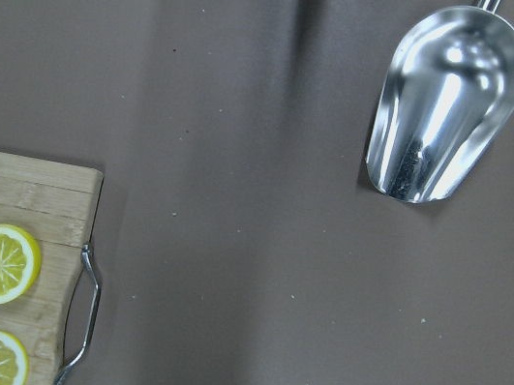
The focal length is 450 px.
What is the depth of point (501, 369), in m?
0.34
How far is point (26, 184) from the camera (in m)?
0.37
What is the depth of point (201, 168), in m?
0.38
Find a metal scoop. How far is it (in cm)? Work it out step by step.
Pixel: (458, 73)
Edges: (383, 193), (495, 14)
Size in pixels = √((495 - 383)² + (193 - 14)²) = 211 px
Real size ≈ 15.3 cm
Depth = focal length × real size / size in pixels = 450 × 15.3 / 211 = 32.6 cm
